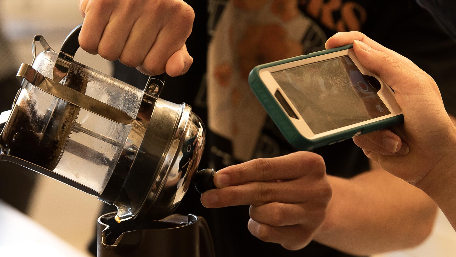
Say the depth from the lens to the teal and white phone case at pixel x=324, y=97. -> roughly 52 cm
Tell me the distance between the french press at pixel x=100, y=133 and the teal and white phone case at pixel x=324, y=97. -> roughly 21 cm
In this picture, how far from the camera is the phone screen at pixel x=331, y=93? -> roughly 52 cm
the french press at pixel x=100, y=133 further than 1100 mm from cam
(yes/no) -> no
